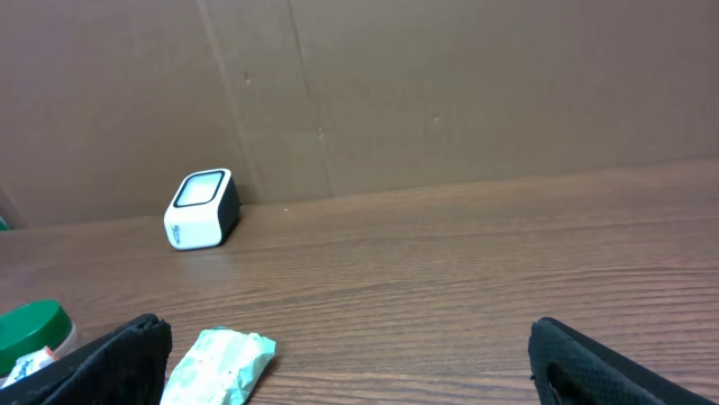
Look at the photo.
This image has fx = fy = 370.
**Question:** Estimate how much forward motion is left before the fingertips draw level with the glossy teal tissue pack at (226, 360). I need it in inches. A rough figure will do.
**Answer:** 6 inches

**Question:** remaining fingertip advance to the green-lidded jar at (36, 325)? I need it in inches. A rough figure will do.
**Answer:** 6 inches

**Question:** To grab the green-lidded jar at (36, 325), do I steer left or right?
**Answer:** left

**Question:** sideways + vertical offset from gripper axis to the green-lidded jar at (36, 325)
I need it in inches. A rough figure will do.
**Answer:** 11 inches to the left, 6 inches down

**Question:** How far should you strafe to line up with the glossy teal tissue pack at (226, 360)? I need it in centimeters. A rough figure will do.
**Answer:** 11 centimeters to the left

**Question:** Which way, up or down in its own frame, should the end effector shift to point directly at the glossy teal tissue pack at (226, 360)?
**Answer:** down

